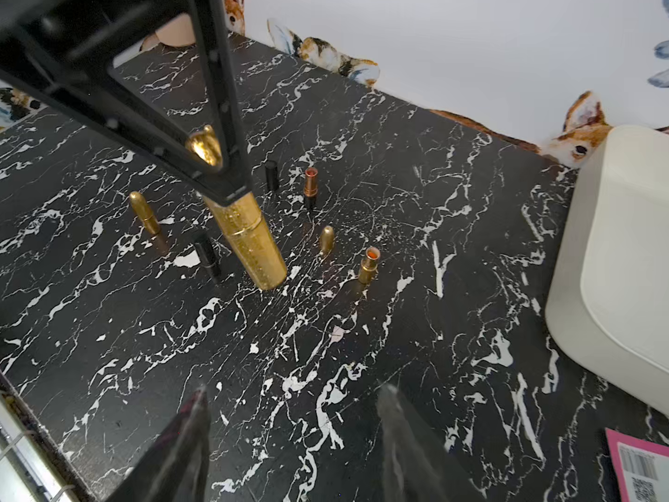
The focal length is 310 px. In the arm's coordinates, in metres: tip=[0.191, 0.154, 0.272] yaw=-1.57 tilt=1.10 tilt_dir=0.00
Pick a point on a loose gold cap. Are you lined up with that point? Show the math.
Loose gold cap: pixel (327, 238)
Spot straight below the gripper: (301, 450)
Gap right in the picture ≈ 0.034 m
Gap up in the picture ≈ 0.218 m
Picture right, in the arm's axes = (cos(yaw), sin(yaw)) = (cos(-1.57), sin(-1.57)) = (0.001, -1.000)
Picture up, in the arm's axes = (-sin(yaw), cos(yaw)) = (1.000, 0.001)
Move = gap right · picture right + gap up · picture up = 0.034 · (0.001, -1.000) + 0.218 · (1.000, 0.001) = (0.218, -0.034) m
Goal = tip + move = (0.191, 0.154) + (0.218, -0.034) = (0.409, 0.120) m
Length of the move = √(0.218² + (-0.034)²) = 0.221 m
Lined up (within 0.02 m)? 0.221 ≥ 0.02, so no
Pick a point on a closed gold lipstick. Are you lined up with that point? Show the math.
Closed gold lipstick: pixel (145, 213)
Spot straight below the gripper: (301, 450)
Gap right in the picture ≈ -0.207 m
Gap up in the picture ≈ 0.242 m
Picture right, in the arm's axes = (cos(yaw), sin(yaw)) = (cos(-1.57), sin(-1.57)) = (0.001, -1.000)
Picture up, in the arm's axes = (-sin(yaw), cos(yaw)) = (1.000, 0.001)
Move = gap right · picture right + gap up · picture up = -0.207 · (0.001, -1.000) + 0.242 · (1.000, 0.001) = (0.242, 0.207) m
Goal = tip + move = (0.191, 0.154) + (0.242, 0.207) = (0.433, 0.361) m
Length of the move = √(0.242² + 0.207²) = 0.318 m
Lined up (within 0.02 m)? 0.318 ≥ 0.02, so no
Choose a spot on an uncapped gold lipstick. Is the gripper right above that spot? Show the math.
Uncapped gold lipstick: pixel (369, 266)
Spot straight below the gripper: (301, 450)
Gap right in the picture ≈ 0.082 m
Gap up in the picture ≈ 0.170 m
Picture right, in the arm's axes = (cos(yaw), sin(yaw)) = (cos(-1.57), sin(-1.57)) = (0.001, -1.000)
Picture up, in the arm's axes = (-sin(yaw), cos(yaw)) = (1.000, 0.001)
Move = gap right · picture right + gap up · picture up = 0.082 · (0.001, -1.000) + 0.170 · (1.000, 0.001) = (0.170, -0.082) m
Goal = tip + move = (0.191, 0.154) + (0.170, -0.082) = (0.361, 0.072) m
Length of the move = √(0.170² + (-0.082)²) = 0.189 m
Lined up (within 0.02 m)? 0.189 ≥ 0.02, so no
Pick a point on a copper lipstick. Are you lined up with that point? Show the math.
Copper lipstick: pixel (309, 183)
Spot straight below the gripper: (301, 450)
Gap right in the picture ≈ 0.012 m
Gap up in the picture ≈ 0.285 m
Picture right, in the arm's axes = (cos(yaw), sin(yaw)) = (cos(-1.57), sin(-1.57)) = (0.001, -1.000)
Picture up, in the arm's axes = (-sin(yaw), cos(yaw)) = (1.000, 0.001)
Move = gap right · picture right + gap up · picture up = 0.012 · (0.001, -1.000) + 0.285 · (1.000, 0.001) = (0.285, -0.012) m
Goal = tip + move = (0.191, 0.154) + (0.285, -0.012) = (0.476, 0.142) m
Length of the move = √(0.285² + (-0.012)²) = 0.285 m
Lined up (within 0.02 m)? 0.285 ≥ 0.02, so no
